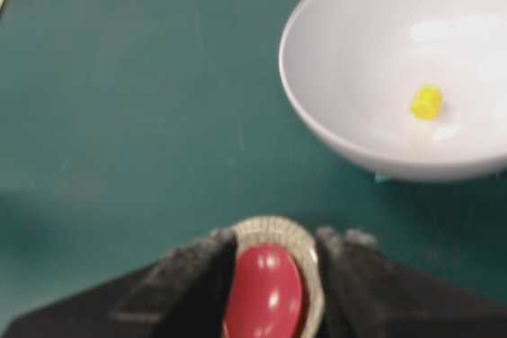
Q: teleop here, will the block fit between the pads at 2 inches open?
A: yes
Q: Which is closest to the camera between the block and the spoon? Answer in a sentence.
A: The closer one is the spoon.
